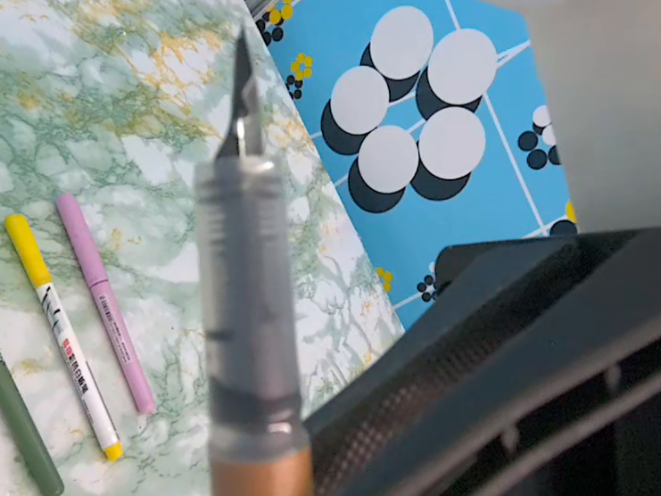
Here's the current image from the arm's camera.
Camera distance of the spot at pixel (132, 252)? Around 403 millimeters.
how far is it the spot at pixel (400, 152) to the spot at pixel (585, 49) The distance is about 652 millimeters.
how far away is the spot at pixel (132, 252) from the spot at pixel (379, 286) The distance is about 374 millimeters.
Of the spot at pixel (599, 365) and the spot at pixel (53, 427), which lies nearer to the camera? The nearer one is the spot at pixel (599, 365).
